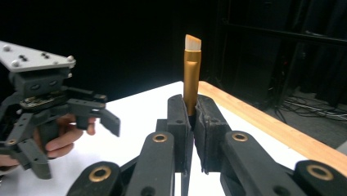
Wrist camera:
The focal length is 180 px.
Q1. Which is the closer of the two, the point at [307, 101] or the makeup brush at [191, 64]?
A1. makeup brush at [191, 64]

Q2. I'd like to know the distance between the makeup brush at [191, 64] and the point at [106, 154]. Use inches. Digits only.
A2. 13.2

Q3. How far does the point at [106, 154] lie from the point of view of this shot in inches? Digits only.
A3. 14.3

Q4. What's the range from the camera to the point at [303, 92] in inches? Digits only.
A4. 71.8

Q5. What distance is the point at [127, 33] from the camera at in inches? Digits only.
A5. 42.0

Q6. Please tell me the depth of the point at [281, 35] as seen from the camera. Use inches. Digits only.
A6. 39.4

Q7. Compare the point at [106, 85] with the point at [37, 138]: which one is closer to the camera?
A7. point at [37, 138]

